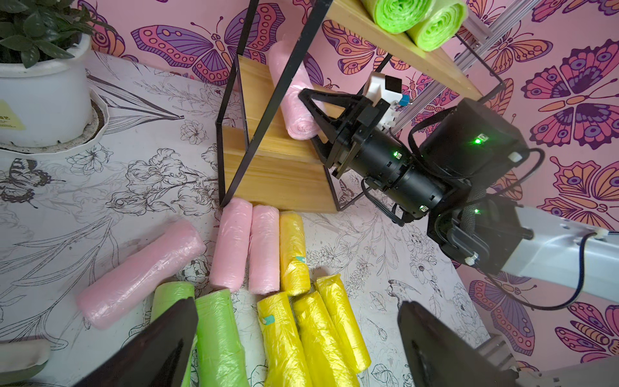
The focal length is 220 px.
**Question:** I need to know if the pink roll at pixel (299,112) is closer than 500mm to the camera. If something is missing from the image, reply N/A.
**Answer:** yes

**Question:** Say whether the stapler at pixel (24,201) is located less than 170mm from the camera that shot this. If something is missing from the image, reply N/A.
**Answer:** N/A

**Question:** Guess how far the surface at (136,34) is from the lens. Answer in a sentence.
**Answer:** In this image, the depth of the surface at (136,34) is roughly 470mm.

